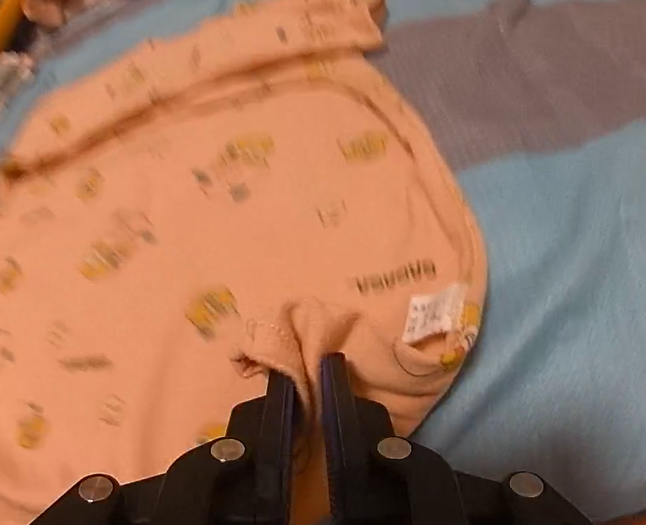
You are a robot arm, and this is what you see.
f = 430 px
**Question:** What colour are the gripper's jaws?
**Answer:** The gripper's jaws are black.

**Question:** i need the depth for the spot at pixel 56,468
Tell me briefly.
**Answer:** Around 15.1 centimetres.

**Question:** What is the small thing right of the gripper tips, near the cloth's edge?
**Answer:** It is a white fabric label.

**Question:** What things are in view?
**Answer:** a printed garment, a label, a striped bed cover, a gripper

